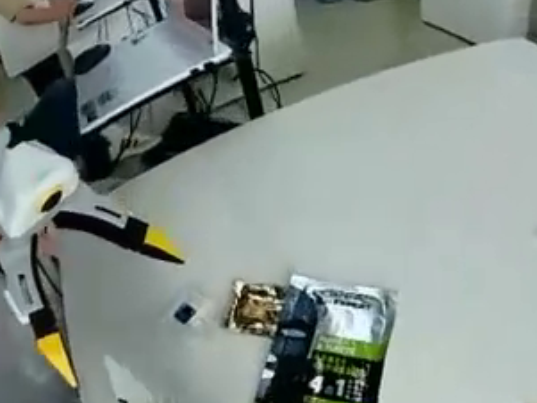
Q1. The gold sachet less wide than 100 millimeters?
A1. yes

